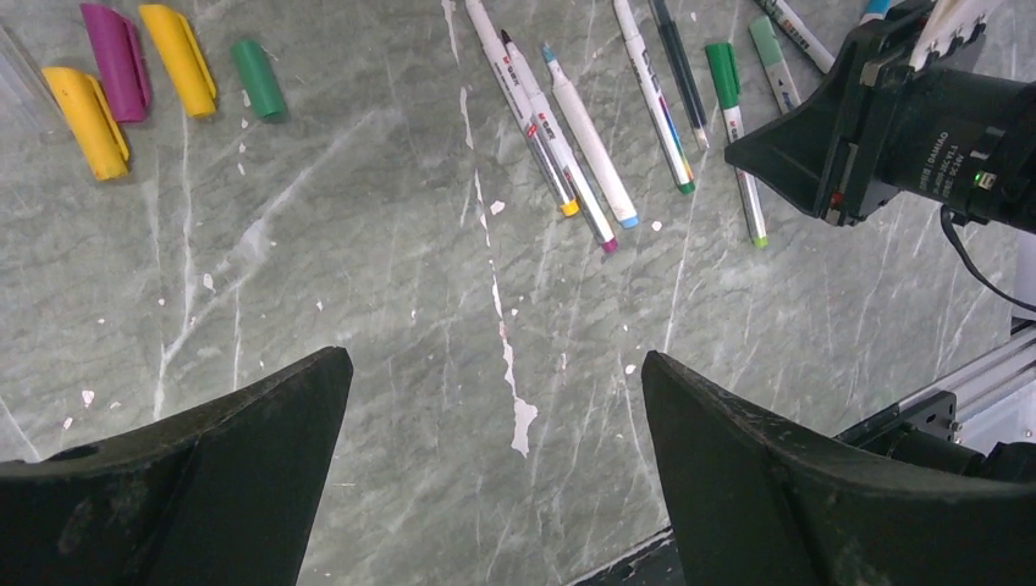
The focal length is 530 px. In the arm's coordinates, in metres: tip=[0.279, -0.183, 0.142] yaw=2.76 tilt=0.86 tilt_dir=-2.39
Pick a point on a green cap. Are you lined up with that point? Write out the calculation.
Green cap: at (249, 55)
Going straight down, the gripper lands at: (388, 297)
Error right in the image ~ -0.058 m
Error up in the image ~ 0.108 m
Image right, in the arm's axes = (cos(yaw), sin(yaw)) = (cos(2.76), sin(2.76)) = (-0.928, 0.372)
Image up, in the arm's axes = (-sin(yaw), cos(yaw)) = (-0.372, -0.928)
Move = error right * image right + error up * image up = -0.058 * (-0.928, 0.372) + 0.108 * (-0.372, -0.928) = (0.014, -0.122) m
Goal = tip + move = (0.279, -0.183) + (0.014, -0.122) = (0.293, -0.305) m
Length of the move = sqrt(0.014**2 + (-0.122)**2) = 0.123 m
Lined up (within 0.02 m)? 0.123 >= 0.02, so no
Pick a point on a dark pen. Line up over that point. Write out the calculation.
Dark pen: at (678, 55)
Going straight down, the gripper lands at: (388, 297)
Error right in the image ~ 0.175 m
Error up in the image ~ 0.140 m
Image right, in the arm's axes = (cos(yaw), sin(yaw)) = (cos(2.76), sin(2.76)) = (-0.928, 0.372)
Image up, in the arm's axes = (-sin(yaw), cos(yaw)) = (-0.372, -0.928)
Move = error right * image right + error up * image up = 0.175 * (-0.928, 0.372) + 0.140 * (-0.372, -0.928) = (-0.214, -0.065) m
Goal = tip + move = (0.279, -0.183) + (-0.214, -0.065) = (0.065, -0.248) m
Length of the move = sqrt((-0.214)**2 + (-0.065)**2) = 0.224 m
Lined up before the move (within 0.02 m)? 0.224 >= 0.02, so no
